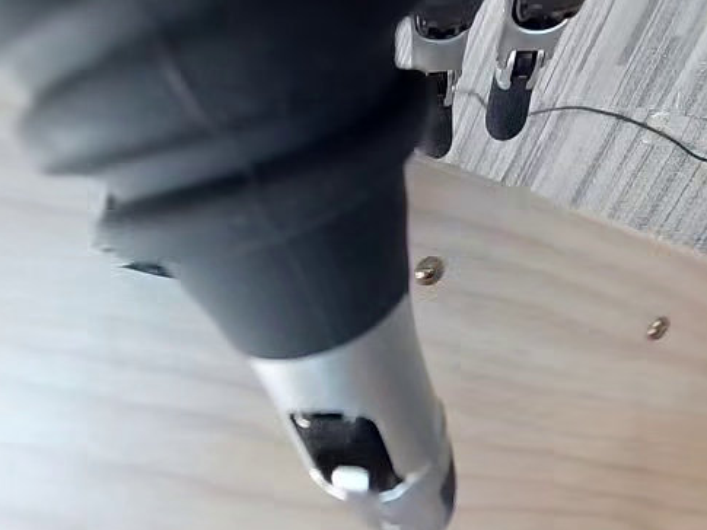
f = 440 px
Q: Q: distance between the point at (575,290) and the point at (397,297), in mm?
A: 129 mm
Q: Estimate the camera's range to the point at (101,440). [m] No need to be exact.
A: 0.13 m
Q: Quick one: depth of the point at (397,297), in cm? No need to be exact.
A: 7 cm
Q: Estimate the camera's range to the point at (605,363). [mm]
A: 185 mm
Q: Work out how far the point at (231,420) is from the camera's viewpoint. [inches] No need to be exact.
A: 6 in
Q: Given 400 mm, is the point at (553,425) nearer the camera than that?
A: yes
